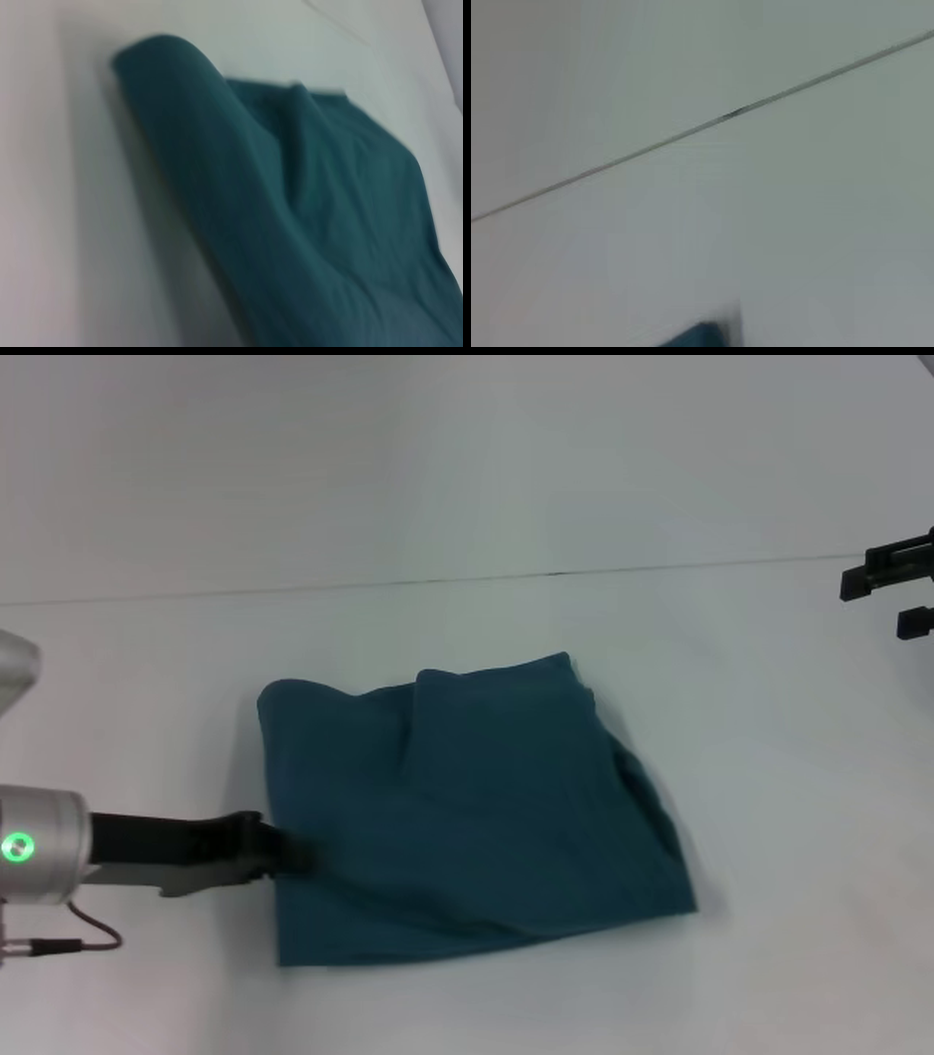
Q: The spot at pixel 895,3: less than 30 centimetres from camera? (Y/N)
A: N
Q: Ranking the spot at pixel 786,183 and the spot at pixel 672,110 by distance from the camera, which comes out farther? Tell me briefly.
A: The more distant is the spot at pixel 672,110.
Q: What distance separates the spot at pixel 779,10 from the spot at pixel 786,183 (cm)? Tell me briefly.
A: That's roughly 10.1 centimetres.
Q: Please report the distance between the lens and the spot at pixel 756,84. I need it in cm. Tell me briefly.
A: About 44.9 centimetres from the camera.
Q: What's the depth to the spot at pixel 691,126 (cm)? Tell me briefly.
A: It's about 47.1 centimetres away.
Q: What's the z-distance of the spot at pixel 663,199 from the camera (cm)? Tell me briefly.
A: 46.6 centimetres.
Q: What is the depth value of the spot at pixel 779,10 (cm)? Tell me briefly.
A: That's 45.4 centimetres.
